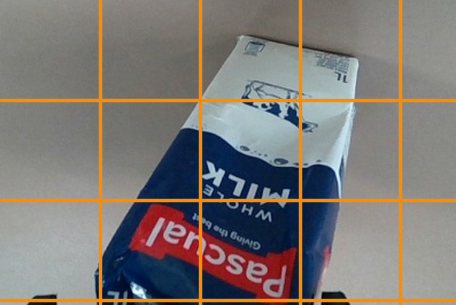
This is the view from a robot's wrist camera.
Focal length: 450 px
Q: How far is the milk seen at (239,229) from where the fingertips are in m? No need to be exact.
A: 0.03
